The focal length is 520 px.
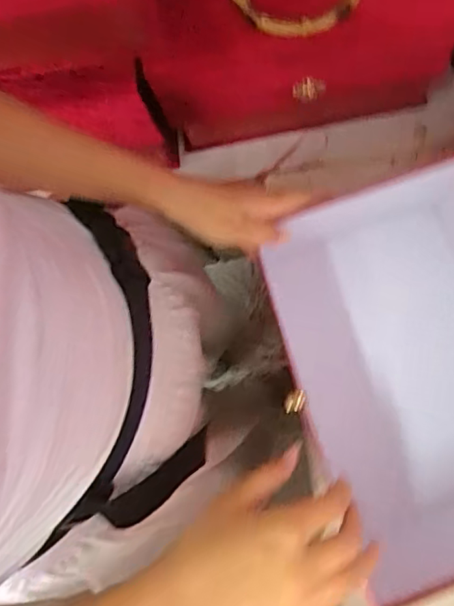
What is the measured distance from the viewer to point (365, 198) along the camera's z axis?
55.8cm

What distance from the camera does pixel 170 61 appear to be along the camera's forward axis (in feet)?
1.445

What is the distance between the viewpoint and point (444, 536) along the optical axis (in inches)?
20.79

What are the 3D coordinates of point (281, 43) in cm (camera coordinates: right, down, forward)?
(5.2, -24.0, 43.6)

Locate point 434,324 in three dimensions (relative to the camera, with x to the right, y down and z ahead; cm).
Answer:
(23.6, 1.7, 57.0)

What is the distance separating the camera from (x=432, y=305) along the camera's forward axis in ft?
1.862

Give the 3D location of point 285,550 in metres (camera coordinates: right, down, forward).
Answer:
(0.041, 0.142, 0.353)

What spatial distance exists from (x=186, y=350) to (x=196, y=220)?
10.8 centimetres

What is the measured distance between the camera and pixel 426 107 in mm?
592

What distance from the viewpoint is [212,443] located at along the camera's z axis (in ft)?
1.781

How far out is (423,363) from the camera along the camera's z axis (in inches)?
22.70

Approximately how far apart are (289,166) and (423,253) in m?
0.185

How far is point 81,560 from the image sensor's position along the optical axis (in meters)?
0.433

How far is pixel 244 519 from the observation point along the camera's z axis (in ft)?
1.200
